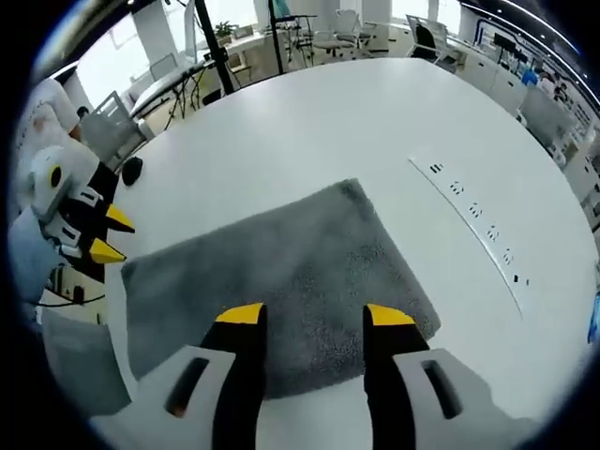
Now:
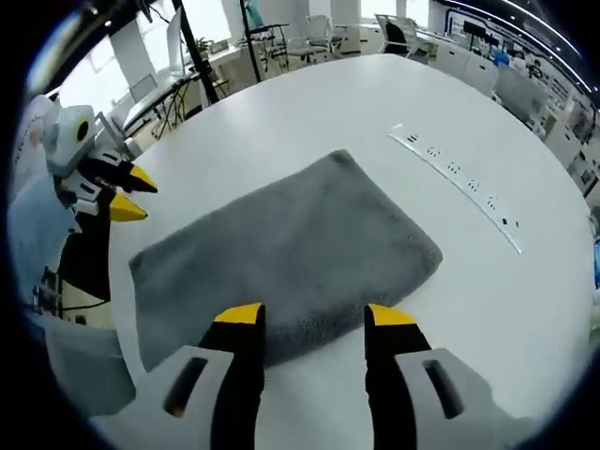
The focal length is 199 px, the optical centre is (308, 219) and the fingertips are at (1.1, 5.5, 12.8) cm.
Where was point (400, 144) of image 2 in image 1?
[421, 174]
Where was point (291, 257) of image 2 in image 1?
[288, 295]
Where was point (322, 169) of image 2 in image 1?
[327, 199]
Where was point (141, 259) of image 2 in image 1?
[132, 268]
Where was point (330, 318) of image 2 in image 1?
[329, 358]
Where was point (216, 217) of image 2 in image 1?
[203, 243]
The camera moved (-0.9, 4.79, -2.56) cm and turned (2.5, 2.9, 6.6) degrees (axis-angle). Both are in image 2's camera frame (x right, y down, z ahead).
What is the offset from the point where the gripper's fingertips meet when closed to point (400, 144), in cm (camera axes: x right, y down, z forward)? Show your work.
Same point in image 1: (421, 174)
Lens distortion: too large to triangulate
Estimated depth ≈ 27.0 cm
Right of the camera ≈ 14.3 cm
Down from the camera ≈ -11.7 cm
Offset = (right, down, depth) - fingertips = (14.3, -11.7, 27.0) - (1.1, 5.5, 12.8) = (13.2, -17.2, 14.2) cm
Between the fingers? no
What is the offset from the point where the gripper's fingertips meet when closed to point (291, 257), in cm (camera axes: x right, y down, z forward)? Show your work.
Same point in image 1: (288, 295)
Lens distortion: too large to triangulate
Estimated depth ≈ 19.1 cm
Right of the camera = (x - centre x) * depth / focal length = (291 - 308) * 19.1 / 199 = -1.6 cm
Down from the camera = (y - centre y) * depth / focal length = (257 - 219) * 19.1 / 199 = 3.6 cm
Offset = (right, down, depth) - fingertips = (-1.6, 3.6, 19.1) - (1.1, 5.5, 12.8) = (-2.7, -1.9, 6.3) cm
Between the fingers? no
